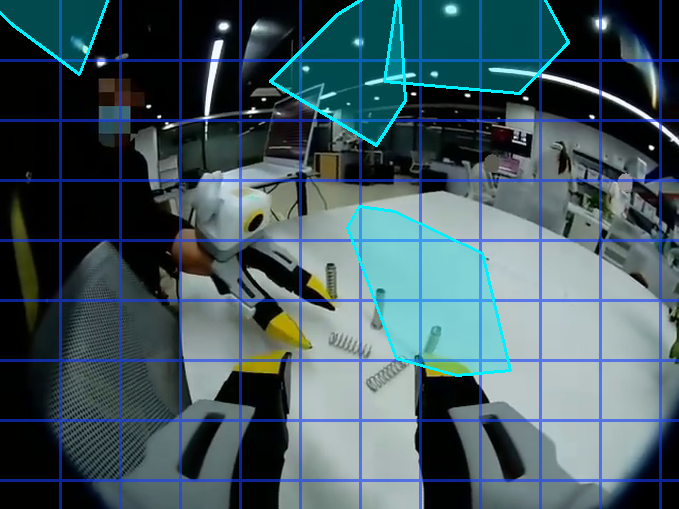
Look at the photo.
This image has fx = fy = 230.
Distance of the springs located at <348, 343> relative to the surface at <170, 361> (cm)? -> 24.6 centimetres.
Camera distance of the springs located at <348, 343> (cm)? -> 26.0 centimetres.
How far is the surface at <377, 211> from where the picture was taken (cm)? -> 72.3 centimetres.
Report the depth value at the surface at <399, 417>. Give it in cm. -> 17.2 centimetres.
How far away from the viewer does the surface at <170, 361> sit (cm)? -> 20.5 centimetres.
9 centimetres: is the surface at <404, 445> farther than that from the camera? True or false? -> True.
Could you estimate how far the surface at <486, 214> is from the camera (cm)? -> 77.9 centimetres.
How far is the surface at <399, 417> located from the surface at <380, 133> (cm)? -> 578.8 centimetres.
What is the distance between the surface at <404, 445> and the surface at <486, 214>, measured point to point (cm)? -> 88.6 centimetres.
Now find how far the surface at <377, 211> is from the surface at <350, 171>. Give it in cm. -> 429.5 centimetres.
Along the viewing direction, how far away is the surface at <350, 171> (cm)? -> 464.3 centimetres.
